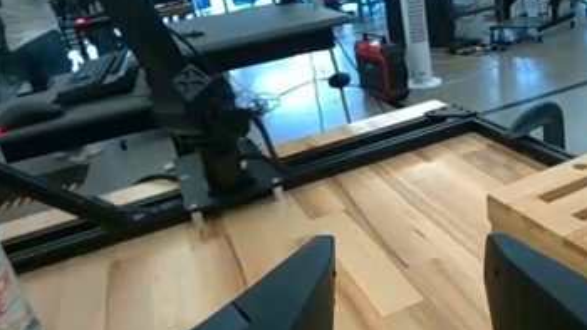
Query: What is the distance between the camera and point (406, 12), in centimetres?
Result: about 374.6 centimetres
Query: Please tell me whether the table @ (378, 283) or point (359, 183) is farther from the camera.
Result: point (359, 183)
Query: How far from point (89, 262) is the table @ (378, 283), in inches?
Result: about 14.0 inches
